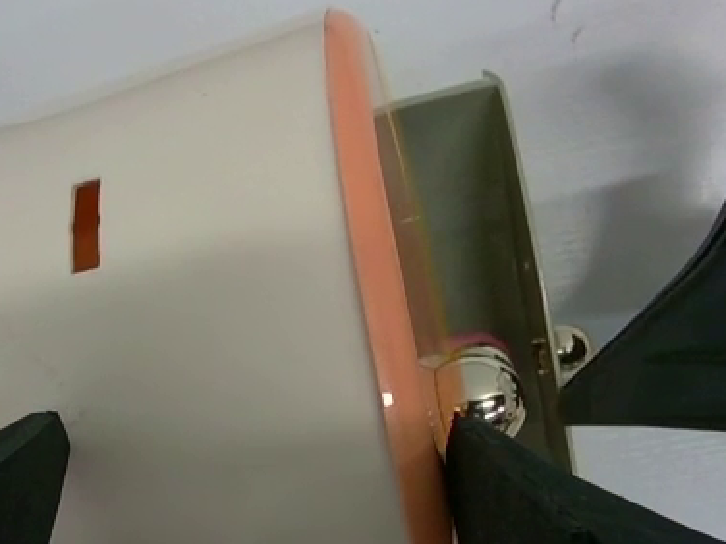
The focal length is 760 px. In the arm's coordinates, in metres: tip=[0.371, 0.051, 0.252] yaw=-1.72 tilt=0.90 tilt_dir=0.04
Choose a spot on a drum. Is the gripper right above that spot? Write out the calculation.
Drum: at (141, 359)
Where the gripper would land: (249, 434)
Offset right in the picture ≈ -0.019 m
Offset up in the picture ≈ 0.015 m
Picture right, in the arm's axes = (cos(yaw), sin(yaw)) = (cos(-1.72), sin(-1.72)) = (-0.149, -0.989)
Picture up, in the arm's axes = (-sin(yaw), cos(yaw)) = (0.989, -0.149)
Move = offset right × picture right + offset up × picture up = -0.019 × (-0.149, -0.989) + 0.015 × (0.989, -0.149) = (0.018, 0.017) m
Goal = tip + move = (0.371, 0.051) + (0.018, 0.017) = (0.389, 0.068) m
Distance to move = √(0.018² + 0.017²) = 0.025 m
Lined up (within 0.02 m)? 0.025 ≥ 0.02, so no
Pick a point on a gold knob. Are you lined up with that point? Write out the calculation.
Gold knob: at (499, 398)
Where the gripper would land: (249, 434)
Offset right in the picture ≈ 0.049 m
Offset up in the picture ≈ 0.005 m
Picture right, in the arm's axes = (cos(yaw), sin(yaw)) = (cos(-1.72), sin(-1.72)) = (-0.149, -0.989)
Picture up, in the arm's axes = (-sin(yaw), cos(yaw)) = (0.989, -0.149)
Move = offset right × picture right + offset up × picture up = 0.049 × (-0.149, -0.989) + 0.005 × (0.989, -0.149) = (-0.002, -0.049) m
Goal = tip + move = (0.371, 0.051) + (-0.002, -0.049) = (0.369, 0.002) m
Distance to move = √((-0.002)² + (-0.049)²) = 0.049 m
Lined up (within 0.02 m)? 0.049 ≥ 0.02, so no
